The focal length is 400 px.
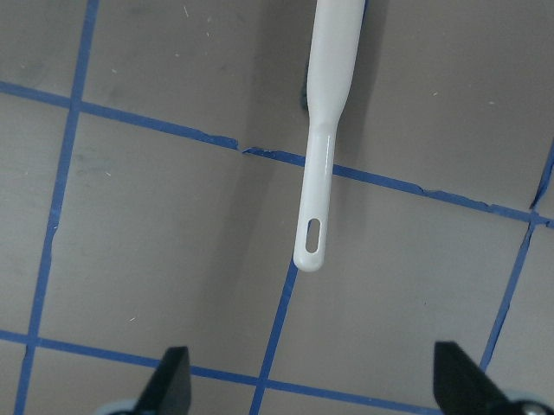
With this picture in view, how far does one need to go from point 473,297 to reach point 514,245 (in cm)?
7.0

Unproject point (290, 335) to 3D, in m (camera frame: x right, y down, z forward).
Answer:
(0.013, 0.134, 0.424)

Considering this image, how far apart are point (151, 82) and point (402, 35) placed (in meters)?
0.24

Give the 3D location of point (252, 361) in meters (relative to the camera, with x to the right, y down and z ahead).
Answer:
(-0.027, 0.162, 0.425)

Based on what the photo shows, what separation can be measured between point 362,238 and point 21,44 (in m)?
0.37

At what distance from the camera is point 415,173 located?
1.326 feet

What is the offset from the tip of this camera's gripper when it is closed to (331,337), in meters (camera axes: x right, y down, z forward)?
(0.044, 0.079, 0.267)

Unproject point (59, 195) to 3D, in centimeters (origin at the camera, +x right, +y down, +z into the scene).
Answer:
(-20.8, -1.3, 38.1)

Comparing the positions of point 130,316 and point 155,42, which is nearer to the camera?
point 155,42

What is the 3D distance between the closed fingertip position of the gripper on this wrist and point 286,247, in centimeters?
24.7

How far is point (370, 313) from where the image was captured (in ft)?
1.40

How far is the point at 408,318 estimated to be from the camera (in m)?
0.43

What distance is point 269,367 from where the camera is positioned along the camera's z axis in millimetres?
428

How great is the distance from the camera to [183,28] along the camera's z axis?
1.196 feet

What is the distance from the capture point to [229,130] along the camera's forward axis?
0.38m

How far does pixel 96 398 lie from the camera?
16.48 inches

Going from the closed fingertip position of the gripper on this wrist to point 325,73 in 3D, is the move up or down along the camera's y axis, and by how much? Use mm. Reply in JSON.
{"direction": "up", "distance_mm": 169}

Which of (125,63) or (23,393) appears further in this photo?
(23,393)

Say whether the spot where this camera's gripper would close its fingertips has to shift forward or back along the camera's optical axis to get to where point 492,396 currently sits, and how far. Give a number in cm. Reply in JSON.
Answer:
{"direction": "back", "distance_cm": 5.0}

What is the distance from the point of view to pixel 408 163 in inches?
15.82

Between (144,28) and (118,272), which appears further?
(118,272)

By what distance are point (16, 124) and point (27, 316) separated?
18.7 cm

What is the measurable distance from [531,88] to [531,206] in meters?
0.12

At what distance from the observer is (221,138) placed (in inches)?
15.11

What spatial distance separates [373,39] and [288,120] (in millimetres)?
110
